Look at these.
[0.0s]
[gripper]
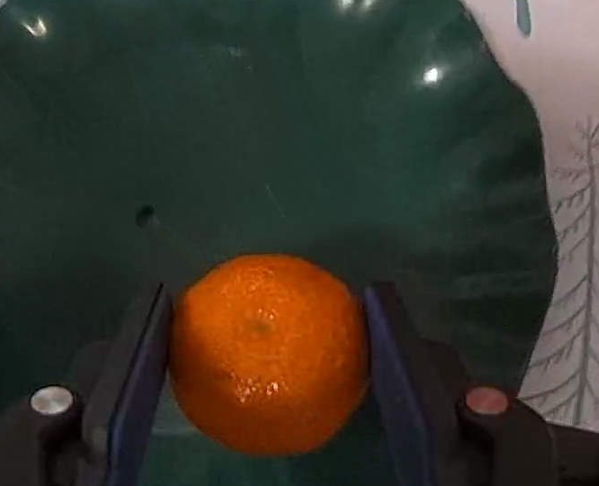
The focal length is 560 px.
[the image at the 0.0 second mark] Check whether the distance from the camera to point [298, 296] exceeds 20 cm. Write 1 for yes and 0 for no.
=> 0
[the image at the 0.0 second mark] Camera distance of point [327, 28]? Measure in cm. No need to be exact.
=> 18
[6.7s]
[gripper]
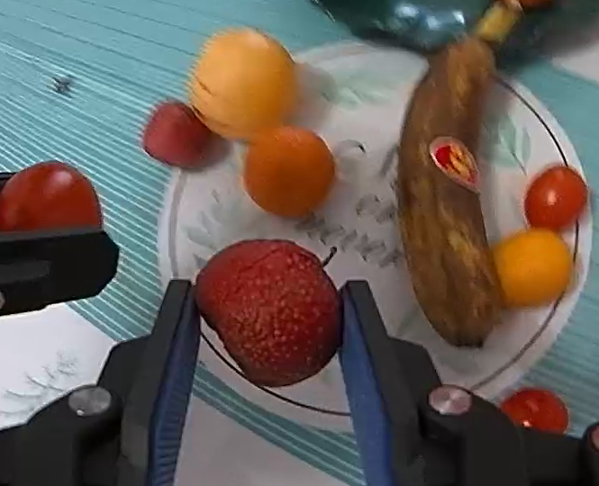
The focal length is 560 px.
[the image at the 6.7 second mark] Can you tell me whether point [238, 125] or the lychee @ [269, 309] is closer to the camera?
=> lychee @ [269, 309]
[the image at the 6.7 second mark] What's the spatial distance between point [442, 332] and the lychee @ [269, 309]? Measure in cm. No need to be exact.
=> 10
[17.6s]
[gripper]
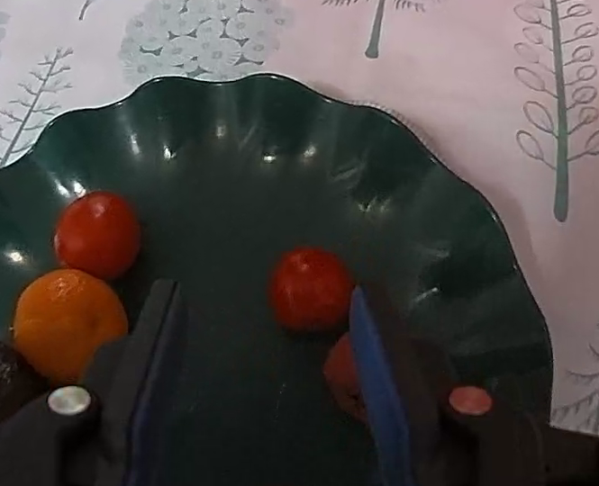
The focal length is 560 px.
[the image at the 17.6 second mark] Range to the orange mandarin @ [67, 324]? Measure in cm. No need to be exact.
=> 17
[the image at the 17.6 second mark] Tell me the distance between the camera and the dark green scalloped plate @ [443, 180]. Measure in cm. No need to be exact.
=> 18
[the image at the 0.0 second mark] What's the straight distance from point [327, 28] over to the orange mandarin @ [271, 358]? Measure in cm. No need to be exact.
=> 13
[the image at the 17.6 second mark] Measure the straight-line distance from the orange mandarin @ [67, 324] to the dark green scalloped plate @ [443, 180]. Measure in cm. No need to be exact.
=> 13
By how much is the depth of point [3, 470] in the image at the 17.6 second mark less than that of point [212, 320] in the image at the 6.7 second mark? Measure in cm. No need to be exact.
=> 5
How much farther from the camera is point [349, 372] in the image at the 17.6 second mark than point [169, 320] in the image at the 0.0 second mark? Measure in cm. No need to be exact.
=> 4
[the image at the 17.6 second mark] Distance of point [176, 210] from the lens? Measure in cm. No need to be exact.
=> 21
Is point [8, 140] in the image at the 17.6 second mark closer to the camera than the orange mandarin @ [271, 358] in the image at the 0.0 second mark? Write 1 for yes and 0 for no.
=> 0
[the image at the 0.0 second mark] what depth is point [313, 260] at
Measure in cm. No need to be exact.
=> 17
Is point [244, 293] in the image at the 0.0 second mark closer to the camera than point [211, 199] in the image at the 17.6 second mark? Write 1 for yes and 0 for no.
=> 1
